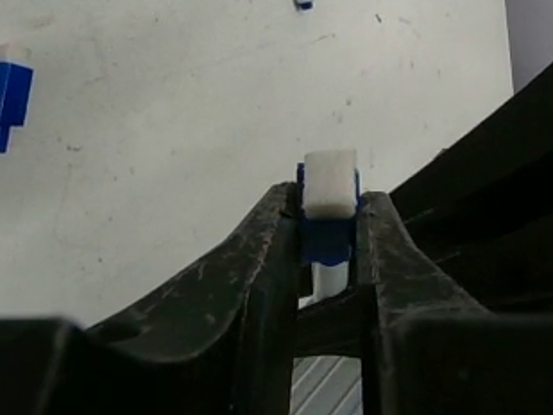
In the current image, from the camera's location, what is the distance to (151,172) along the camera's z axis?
0.341 m

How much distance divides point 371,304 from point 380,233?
0.096ft

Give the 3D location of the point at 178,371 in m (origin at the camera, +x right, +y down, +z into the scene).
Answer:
(-0.007, 0.012, 0.053)

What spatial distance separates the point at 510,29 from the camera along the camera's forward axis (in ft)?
2.460

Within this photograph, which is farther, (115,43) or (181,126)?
(181,126)

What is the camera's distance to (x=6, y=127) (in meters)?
0.270

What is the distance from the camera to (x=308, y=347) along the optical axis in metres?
0.194

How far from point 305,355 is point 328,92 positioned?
0.919 feet

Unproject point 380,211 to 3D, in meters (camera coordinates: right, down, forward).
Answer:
(0.019, 0.001, 0.127)

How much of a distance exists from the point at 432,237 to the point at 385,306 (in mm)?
113

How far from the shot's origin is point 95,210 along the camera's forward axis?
31.9 cm

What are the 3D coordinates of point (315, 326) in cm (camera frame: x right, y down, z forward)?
(1.1, 3.1, 19.1)

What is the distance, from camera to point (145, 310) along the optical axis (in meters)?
0.088

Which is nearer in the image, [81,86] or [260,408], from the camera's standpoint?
[260,408]

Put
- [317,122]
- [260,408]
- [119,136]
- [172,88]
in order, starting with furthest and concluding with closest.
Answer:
[317,122]
[172,88]
[119,136]
[260,408]

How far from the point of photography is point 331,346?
193mm

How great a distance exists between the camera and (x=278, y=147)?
416mm

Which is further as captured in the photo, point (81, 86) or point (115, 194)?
point (115, 194)

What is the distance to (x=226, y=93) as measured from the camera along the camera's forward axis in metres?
0.377

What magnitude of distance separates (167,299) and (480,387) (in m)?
0.063

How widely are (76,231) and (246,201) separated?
11.1cm

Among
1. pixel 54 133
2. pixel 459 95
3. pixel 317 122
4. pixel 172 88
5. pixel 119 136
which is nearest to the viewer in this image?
pixel 54 133

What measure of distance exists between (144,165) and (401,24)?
0.274 meters
